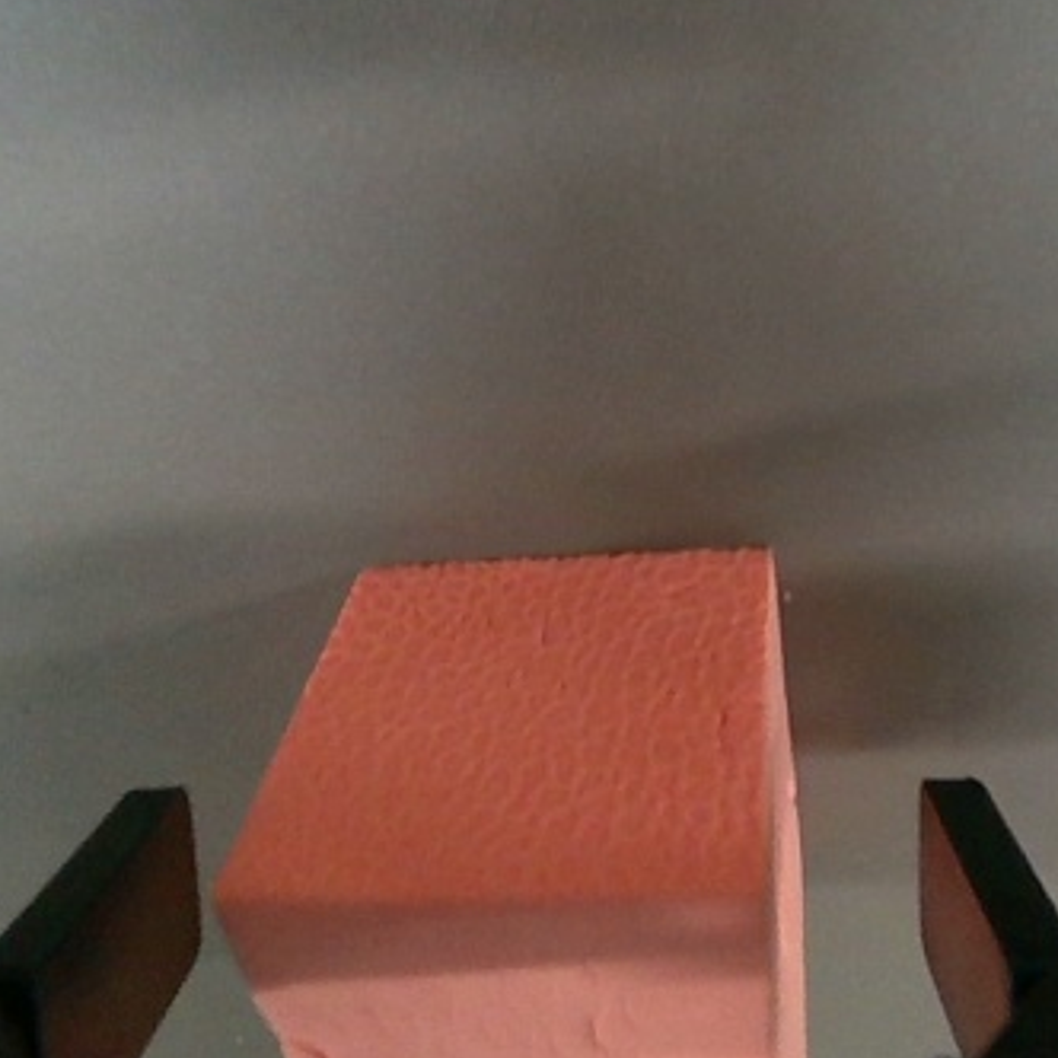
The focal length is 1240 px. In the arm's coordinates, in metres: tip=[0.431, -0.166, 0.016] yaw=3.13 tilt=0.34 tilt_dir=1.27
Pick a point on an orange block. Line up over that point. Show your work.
Orange block: at (527, 820)
Where the gripper would land: (561, 810)
Offset right in the image ≈ 0.000 m
Offset up in the image ≈ 0.020 m
Image right, in the arm's axes = (cos(yaw), sin(yaw)) = (cos(3.13), sin(3.13)) = (-1.000, 0.012)
Image up, in the arm's axes = (-sin(yaw), cos(yaw)) = (-0.012, -1.000)
Move = offset right × image right + offset up × image up = 0.000 × (-1.000, 0.012) + 0.020 × (-0.012, -1.000) = (0.000, -0.020) m
Target = tip + move = (0.431, -0.166) + (0.000, -0.020) = (0.431, -0.186) m
Distance to move = √(0.000² + (-0.020)²) = 0.02000 m
Lined up before moving (within 0.02 m)? 0.02000 ≥ 0.02, so no
